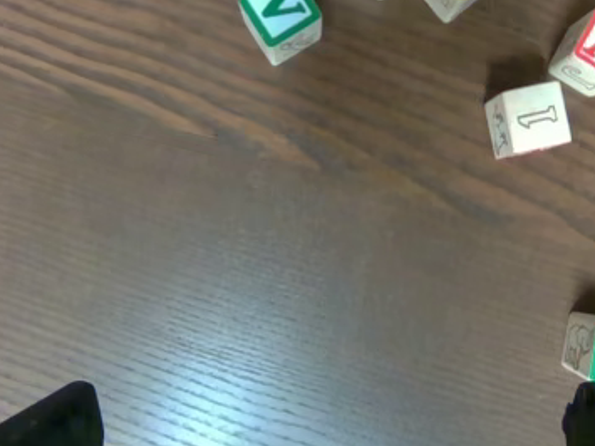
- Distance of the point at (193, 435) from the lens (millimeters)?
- 289mm
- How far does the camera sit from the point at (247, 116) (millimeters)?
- 287mm
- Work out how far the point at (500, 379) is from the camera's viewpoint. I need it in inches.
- 11.2in
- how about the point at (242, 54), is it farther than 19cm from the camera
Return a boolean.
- true
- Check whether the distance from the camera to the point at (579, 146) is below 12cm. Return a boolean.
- false
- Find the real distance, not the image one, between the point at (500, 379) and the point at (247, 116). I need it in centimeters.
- 19.4cm
